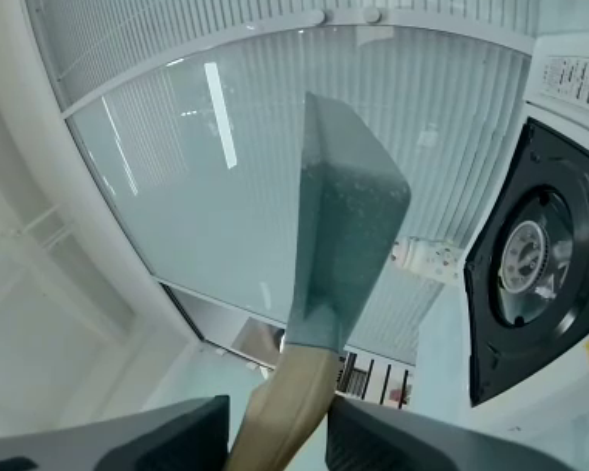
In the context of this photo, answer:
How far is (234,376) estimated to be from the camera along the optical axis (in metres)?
1.760

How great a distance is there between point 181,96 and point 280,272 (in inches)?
26.54

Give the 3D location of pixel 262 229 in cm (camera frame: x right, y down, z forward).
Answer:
(-11.0, -2.2, 79.7)

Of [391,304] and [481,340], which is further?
[391,304]

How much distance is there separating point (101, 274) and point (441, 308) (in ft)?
9.617

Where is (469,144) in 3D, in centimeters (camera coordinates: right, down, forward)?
(35.5, -20.0, 42.5)

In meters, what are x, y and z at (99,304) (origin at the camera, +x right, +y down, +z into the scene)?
(-2.162, 0.680, 2.008)

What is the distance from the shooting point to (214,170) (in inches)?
28.43

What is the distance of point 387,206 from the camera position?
0.244 ft

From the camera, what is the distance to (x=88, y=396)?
1.593 meters

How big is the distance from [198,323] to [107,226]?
1.178 metres

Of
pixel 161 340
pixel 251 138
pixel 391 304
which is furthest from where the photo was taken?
pixel 161 340

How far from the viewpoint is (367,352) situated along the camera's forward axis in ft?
3.206

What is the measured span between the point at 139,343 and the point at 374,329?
263.8 cm

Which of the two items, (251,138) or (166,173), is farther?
(166,173)

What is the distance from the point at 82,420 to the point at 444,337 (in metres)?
3.164

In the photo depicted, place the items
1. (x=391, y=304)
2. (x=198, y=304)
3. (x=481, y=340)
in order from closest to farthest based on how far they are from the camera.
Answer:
(x=481, y=340) → (x=391, y=304) → (x=198, y=304)

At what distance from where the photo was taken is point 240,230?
84.3 centimetres

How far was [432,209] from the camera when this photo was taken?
0.539m

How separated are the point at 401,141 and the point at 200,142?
54.8cm

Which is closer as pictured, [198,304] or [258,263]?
[258,263]

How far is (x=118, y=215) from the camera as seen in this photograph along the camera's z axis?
1153 mm

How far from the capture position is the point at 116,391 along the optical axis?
169.4 centimetres
